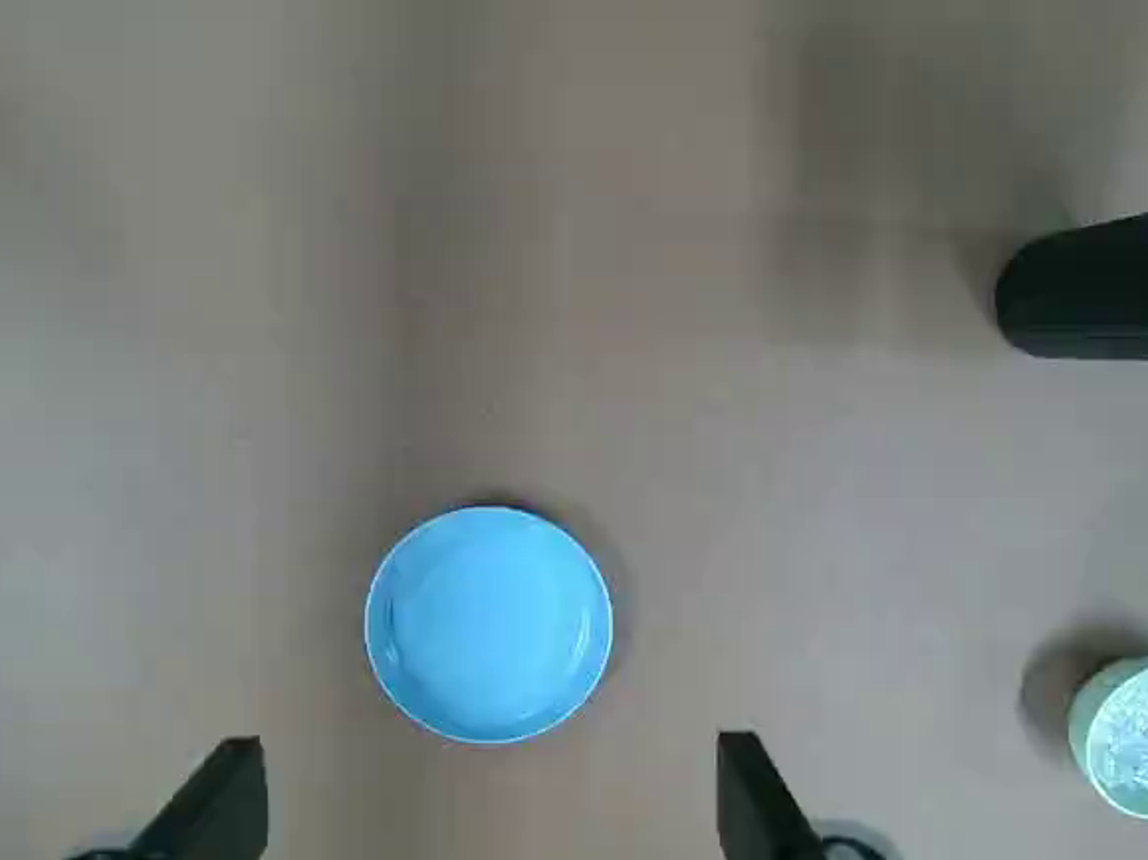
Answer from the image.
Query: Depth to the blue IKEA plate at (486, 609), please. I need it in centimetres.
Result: About 63.2 centimetres.
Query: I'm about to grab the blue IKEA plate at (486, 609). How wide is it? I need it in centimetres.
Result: About 19.9 centimetres.
